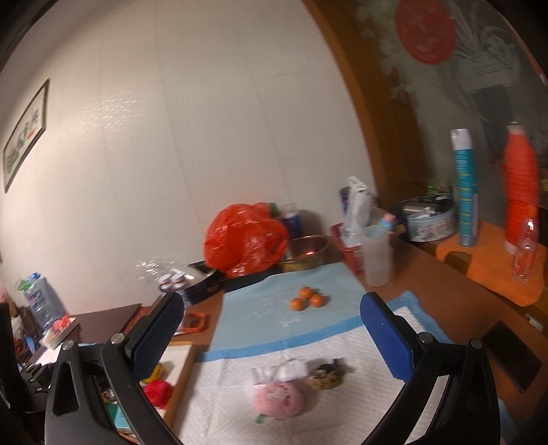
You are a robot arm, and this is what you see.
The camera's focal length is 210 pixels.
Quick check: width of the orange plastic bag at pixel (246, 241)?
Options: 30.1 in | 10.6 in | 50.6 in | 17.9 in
10.6 in
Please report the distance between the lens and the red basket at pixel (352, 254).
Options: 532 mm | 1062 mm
532 mm
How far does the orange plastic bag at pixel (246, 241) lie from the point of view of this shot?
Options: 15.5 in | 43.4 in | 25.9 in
25.9 in
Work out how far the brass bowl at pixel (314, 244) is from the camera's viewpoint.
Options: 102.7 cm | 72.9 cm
72.9 cm
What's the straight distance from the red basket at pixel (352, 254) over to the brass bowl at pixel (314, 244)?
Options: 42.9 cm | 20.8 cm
20.8 cm
